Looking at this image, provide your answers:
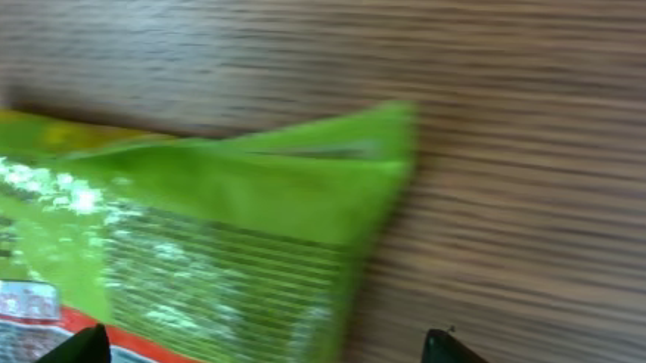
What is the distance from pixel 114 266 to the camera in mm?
117

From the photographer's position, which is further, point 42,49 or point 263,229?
point 42,49

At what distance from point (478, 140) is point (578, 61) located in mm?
25

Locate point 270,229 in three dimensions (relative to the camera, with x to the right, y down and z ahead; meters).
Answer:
(-0.012, 0.011, 0.107)

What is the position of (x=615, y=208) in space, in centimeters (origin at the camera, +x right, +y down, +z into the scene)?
(6.2, 0.6, 11.0)

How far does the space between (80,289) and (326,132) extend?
0.257ft

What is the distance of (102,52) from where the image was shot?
0.131m

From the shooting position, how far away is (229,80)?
0.124 meters

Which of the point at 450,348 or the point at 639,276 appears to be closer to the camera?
the point at 450,348

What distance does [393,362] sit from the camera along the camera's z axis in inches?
5.25

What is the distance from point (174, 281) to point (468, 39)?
0.287 feet

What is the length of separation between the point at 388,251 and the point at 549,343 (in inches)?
1.68

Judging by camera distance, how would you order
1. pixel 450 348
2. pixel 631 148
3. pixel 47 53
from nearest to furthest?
pixel 450 348
pixel 631 148
pixel 47 53

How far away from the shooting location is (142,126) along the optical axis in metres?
0.134

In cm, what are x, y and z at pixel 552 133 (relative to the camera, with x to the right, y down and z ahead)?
(4.9, -1.0, 10.9)

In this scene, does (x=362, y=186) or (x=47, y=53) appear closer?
(x=362, y=186)

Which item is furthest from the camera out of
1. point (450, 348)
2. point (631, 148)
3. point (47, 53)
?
point (47, 53)

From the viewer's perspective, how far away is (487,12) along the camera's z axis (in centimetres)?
10.5

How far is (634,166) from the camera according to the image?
107 mm

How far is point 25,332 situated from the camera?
12.9cm

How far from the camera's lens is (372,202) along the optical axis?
0.361 ft

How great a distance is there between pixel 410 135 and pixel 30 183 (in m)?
0.096
